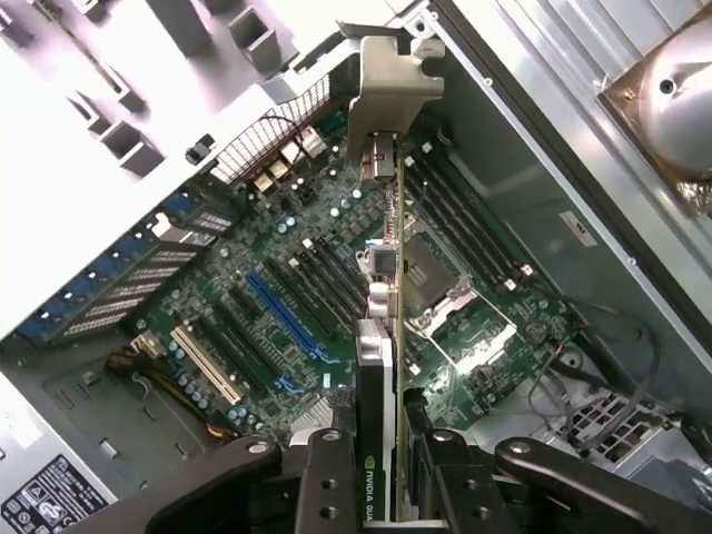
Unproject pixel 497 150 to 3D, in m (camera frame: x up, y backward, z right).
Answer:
(0.087, -0.314, 0.103)

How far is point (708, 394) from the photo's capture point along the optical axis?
30.1cm

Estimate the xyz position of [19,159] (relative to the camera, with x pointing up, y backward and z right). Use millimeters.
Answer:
(107, -412, -319)

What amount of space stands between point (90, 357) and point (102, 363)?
1.1 centimetres

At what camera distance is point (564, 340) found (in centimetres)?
41.6

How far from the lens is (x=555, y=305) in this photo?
0.415m

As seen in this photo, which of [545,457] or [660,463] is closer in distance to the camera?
[545,457]

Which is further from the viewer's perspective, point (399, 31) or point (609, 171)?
point (609, 171)

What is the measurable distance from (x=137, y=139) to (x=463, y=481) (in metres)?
0.419

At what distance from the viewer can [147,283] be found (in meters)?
0.356

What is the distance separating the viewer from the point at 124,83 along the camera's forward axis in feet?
1.263

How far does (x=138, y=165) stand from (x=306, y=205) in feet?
0.506

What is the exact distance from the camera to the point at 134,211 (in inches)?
9.87

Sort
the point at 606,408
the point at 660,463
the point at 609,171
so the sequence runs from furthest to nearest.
the point at 609,171
the point at 606,408
the point at 660,463

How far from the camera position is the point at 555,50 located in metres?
0.435

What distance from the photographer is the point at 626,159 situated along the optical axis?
1.448 ft

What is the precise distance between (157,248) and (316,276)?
0.145 meters

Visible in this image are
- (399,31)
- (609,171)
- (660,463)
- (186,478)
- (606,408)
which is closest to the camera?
(186,478)

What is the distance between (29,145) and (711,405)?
2.019ft

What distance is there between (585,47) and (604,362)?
316 mm

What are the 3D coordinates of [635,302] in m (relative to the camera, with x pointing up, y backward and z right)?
(-0.020, -0.291, 0.188)

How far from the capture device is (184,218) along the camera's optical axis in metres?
0.293

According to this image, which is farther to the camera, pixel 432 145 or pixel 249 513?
pixel 432 145
